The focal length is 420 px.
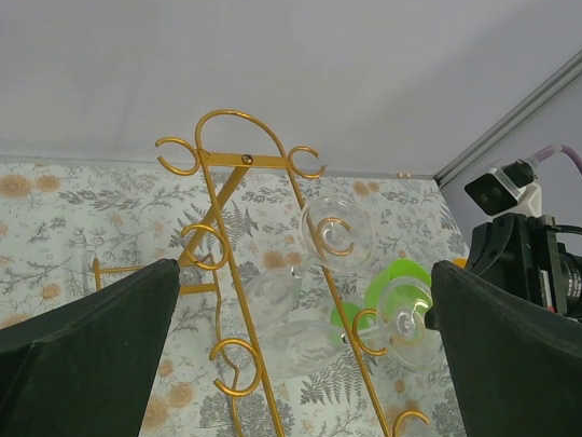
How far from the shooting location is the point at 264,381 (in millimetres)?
249

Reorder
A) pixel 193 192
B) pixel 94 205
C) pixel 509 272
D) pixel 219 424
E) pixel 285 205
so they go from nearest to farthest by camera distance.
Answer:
pixel 509 272, pixel 219 424, pixel 94 205, pixel 193 192, pixel 285 205

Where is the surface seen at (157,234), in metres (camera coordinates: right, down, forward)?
(-0.200, 0.024, 0.642)

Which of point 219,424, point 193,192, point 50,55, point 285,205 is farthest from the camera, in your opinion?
point 285,205

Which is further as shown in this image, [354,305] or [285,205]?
[285,205]

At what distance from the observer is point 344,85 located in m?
0.673

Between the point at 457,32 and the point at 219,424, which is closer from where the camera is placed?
the point at 219,424

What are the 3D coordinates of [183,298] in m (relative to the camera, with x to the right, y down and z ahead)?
(-0.152, 0.114, 0.607)

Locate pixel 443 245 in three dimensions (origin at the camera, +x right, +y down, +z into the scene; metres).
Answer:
(0.340, 0.060, 0.918)

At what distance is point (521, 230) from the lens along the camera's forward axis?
33.5 cm

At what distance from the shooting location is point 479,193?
39.7 cm

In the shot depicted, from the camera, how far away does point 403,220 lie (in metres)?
0.905

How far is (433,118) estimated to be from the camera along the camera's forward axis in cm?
82.8

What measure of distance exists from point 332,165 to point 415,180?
242mm

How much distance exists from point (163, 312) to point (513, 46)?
776mm

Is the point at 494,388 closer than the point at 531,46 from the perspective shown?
Yes

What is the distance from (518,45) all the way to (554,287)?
1.832 feet

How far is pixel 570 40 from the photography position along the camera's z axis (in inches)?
28.57

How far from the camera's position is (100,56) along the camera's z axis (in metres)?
0.513

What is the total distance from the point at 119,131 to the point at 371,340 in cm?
50.0

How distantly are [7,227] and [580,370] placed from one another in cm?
64.4

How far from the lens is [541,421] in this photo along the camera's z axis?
0.254ft

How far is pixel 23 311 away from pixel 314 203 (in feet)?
1.313
